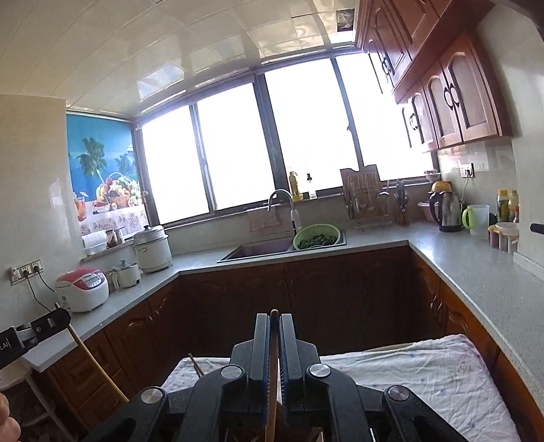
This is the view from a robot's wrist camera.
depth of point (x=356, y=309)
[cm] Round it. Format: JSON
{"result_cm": 136}
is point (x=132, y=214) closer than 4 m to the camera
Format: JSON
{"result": true}
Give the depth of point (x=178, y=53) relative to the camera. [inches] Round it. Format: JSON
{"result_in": 59}
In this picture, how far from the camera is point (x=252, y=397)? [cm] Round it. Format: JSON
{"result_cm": 7}
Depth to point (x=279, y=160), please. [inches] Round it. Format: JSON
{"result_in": 83}
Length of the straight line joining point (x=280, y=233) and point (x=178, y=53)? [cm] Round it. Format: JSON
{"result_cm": 160}
